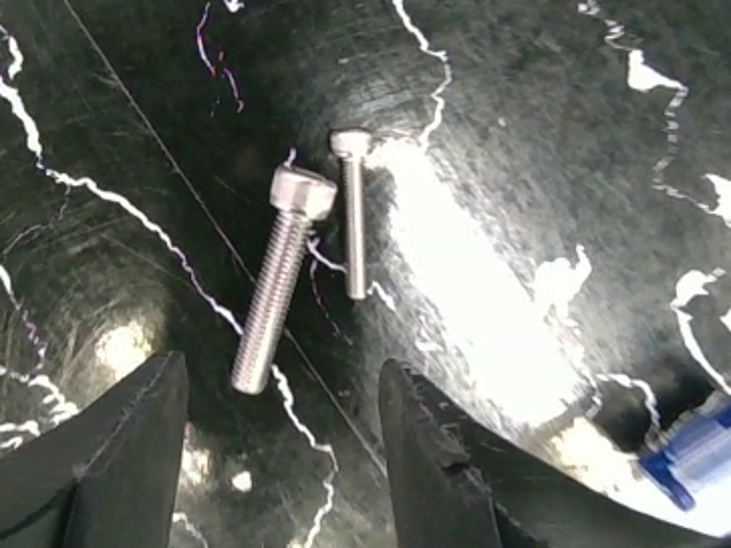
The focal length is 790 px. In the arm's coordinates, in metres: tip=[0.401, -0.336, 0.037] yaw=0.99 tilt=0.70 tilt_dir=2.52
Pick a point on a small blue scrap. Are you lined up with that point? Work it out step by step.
Small blue scrap: at (717, 442)
Going straight down, the gripper lands at: (280, 350)
Error right in the picture ~ 0.090 m
Error up in the picture ~ -0.015 m
Picture right, in the arm's axes = (cos(yaw), sin(yaw)) = (cos(0.99), sin(0.99)) = (0.549, 0.836)
Picture up, in the arm's axes = (-sin(yaw), cos(yaw)) = (-0.836, 0.549)
Move = error right * picture right + error up * picture up = 0.090 * (0.549, 0.836) + (-0.015) * (-0.836, 0.549) = (0.062, 0.067) m
Goal = tip + move = (0.401, -0.336) + (0.062, 0.067) = (0.463, -0.269) m
Distance to move = sqrt(0.062**2 + 0.067**2) = 0.091 m
Lined up (within 0.02 m)? 0.091 >= 0.02, so no
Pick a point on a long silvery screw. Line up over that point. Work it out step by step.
Long silvery screw: at (351, 144)
Going straight down, the gripper lands at: (280, 350)
Error right in the picture ~ 0.014 m
Error up in the picture ~ 0.044 m
Picture right, in the arm's axes = (cos(yaw), sin(yaw)) = (cos(0.99), sin(0.99)) = (0.549, 0.836)
Picture up, in the arm's axes = (-sin(yaw), cos(yaw)) = (-0.836, 0.549)
Move = error right * picture right + error up * picture up = 0.014 * (0.549, 0.836) + 0.044 * (-0.836, 0.549) = (-0.029, 0.036) m
Goal = tip + move = (0.401, -0.336) + (-0.029, 0.036) = (0.372, -0.300) m
Distance to move = sqrt((-0.029)**2 + 0.036**2) = 0.046 m
Lined up before the move (within 0.02 m)? 0.046 >= 0.02, so no
